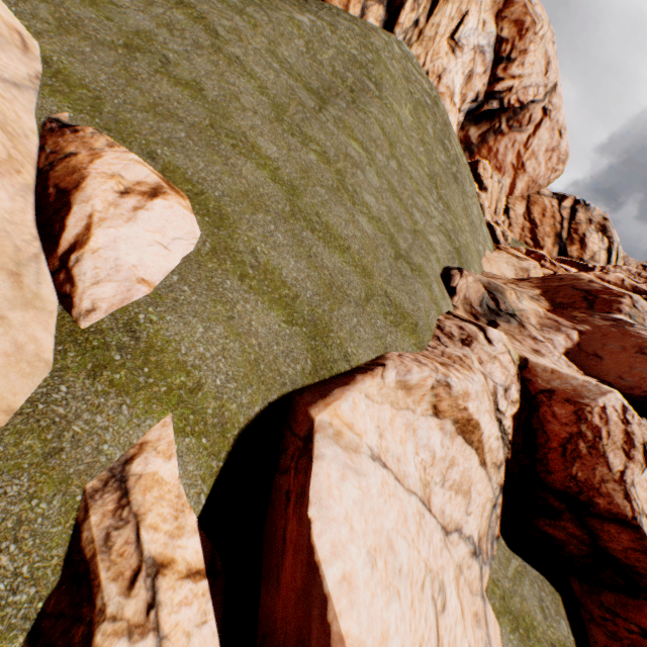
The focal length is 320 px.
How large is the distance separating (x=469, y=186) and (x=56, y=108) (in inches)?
1017

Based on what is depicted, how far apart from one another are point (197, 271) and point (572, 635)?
1366 centimetres

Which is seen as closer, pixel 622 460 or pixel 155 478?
pixel 155 478

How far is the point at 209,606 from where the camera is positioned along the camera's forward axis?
3775 mm

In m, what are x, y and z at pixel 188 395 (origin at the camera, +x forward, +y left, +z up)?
(4.78, 1.99, -1.07)

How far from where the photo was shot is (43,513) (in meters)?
3.26

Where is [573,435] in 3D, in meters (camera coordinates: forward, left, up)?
(9.77, -7.56, -3.37)

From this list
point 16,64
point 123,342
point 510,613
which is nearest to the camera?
point 123,342

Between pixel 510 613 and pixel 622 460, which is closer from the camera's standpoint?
pixel 510 613

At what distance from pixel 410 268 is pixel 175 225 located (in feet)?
25.9

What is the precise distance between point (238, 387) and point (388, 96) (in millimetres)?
19389

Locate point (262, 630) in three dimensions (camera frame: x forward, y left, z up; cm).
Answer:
(427, 81, -405)

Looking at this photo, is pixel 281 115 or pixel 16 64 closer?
pixel 16 64

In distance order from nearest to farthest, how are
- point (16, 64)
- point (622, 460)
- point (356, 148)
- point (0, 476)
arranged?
point (0, 476), point (16, 64), point (622, 460), point (356, 148)

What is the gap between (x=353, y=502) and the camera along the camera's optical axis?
462 centimetres

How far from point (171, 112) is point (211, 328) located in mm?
6076

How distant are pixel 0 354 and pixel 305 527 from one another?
159 inches

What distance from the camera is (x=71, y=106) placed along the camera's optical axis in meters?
6.52

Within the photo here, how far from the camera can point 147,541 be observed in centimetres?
345

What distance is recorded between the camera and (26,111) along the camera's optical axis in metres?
5.83

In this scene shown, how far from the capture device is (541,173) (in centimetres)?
5019

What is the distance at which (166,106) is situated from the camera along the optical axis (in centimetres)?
797

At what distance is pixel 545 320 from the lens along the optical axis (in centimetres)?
1458
